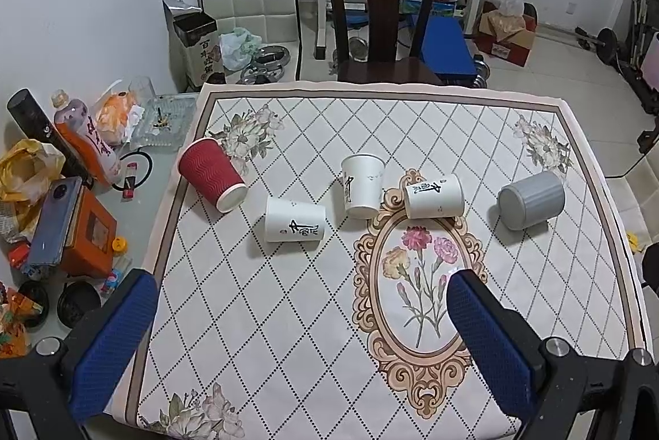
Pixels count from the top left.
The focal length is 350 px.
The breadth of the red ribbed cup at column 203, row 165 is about 7.5 centimetres.
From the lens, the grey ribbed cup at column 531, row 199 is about 48.4 centimetres away.
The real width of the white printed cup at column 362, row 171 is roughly 6.4 centimetres.
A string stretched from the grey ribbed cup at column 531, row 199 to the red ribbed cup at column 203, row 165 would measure 55.0 centimetres.
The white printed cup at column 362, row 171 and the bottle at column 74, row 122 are 49.9 centimetres apart.
